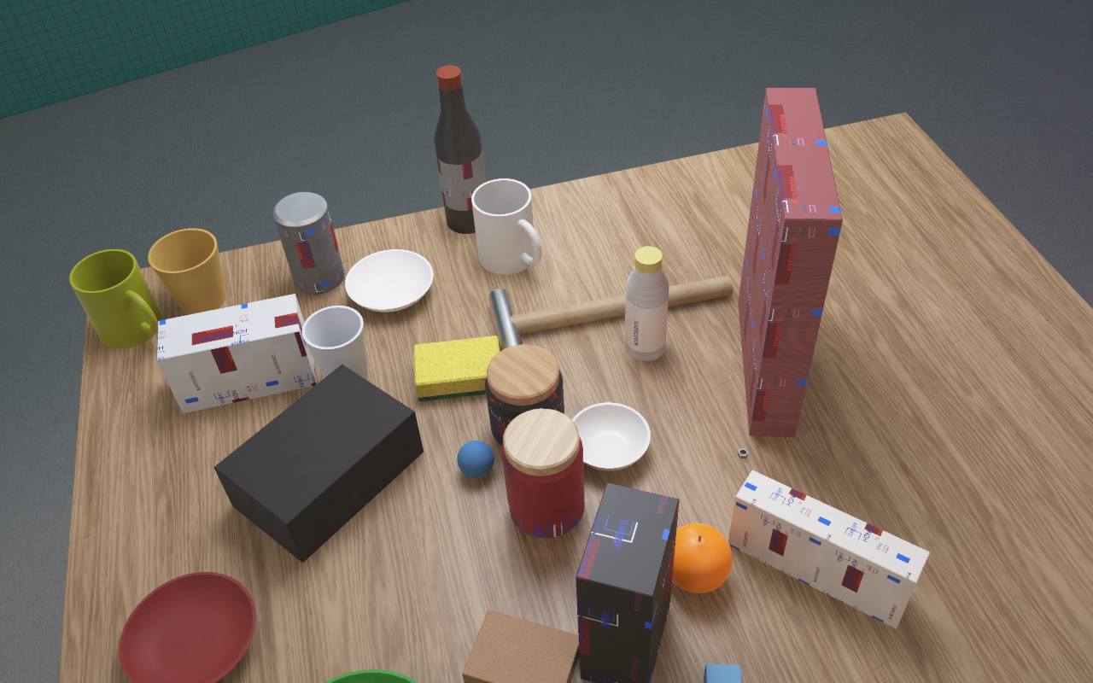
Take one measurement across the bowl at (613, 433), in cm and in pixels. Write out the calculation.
True span ≈ 7.5 cm
Endpoints: (605, 403), (622, 467)
Apparent span = sqrt((622 - 605)^2 + (467 - 403)^2) = 66 px
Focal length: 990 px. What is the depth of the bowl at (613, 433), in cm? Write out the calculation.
Depth = focal length * true span / apparent span = 990 * 7.5 / 66 = 112.5 cm
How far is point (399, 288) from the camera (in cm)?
127.2
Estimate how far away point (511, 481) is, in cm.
95.7
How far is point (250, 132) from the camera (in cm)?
296.0
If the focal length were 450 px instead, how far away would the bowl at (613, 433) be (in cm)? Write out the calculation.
Depth = focal length * true span / apparent span = 450 * 7.5 / 66 = 51.1 cm
